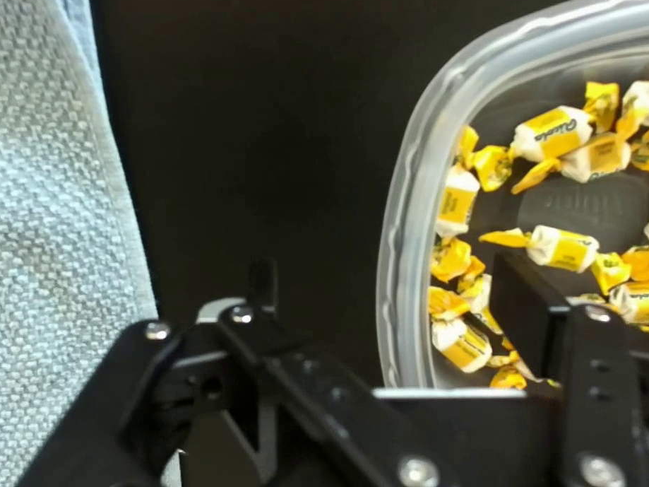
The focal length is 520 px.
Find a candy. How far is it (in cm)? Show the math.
Pixel: (555, 132)
Edge pixels: (542, 114), (561, 155)
Size in pixels = √((561 − 542)² + (155 − 114)²) = 45 px
True size ≈ 1.6 cm
Depth = focal length × true size ÷ size in pixels = 520 × 1.6 ÷ 45 = 18.5 cm
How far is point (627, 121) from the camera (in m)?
0.177
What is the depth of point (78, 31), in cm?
17.9
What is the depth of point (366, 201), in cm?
20.3
